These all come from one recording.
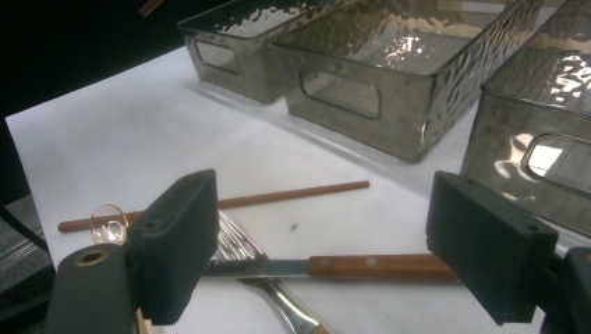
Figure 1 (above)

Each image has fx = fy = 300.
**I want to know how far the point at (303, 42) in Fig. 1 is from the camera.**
306 mm

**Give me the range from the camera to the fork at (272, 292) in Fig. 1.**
178 mm

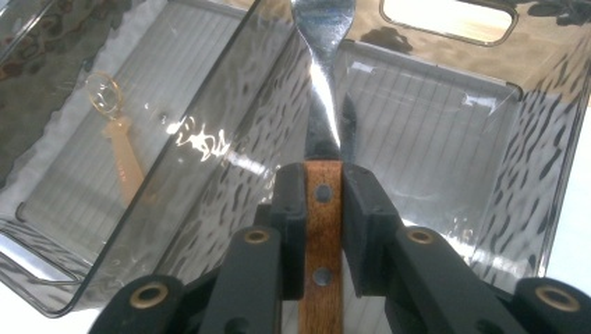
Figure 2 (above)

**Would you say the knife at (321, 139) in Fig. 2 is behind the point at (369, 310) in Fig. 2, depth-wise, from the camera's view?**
no

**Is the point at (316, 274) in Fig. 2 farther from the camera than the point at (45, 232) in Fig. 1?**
no

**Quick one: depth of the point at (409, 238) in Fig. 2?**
67 mm

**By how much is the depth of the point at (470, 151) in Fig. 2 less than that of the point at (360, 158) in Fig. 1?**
42 mm

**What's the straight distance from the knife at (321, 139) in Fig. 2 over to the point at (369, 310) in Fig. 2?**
148 mm

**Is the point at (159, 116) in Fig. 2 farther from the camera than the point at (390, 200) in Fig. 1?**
yes

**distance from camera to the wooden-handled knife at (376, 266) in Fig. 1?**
172 mm

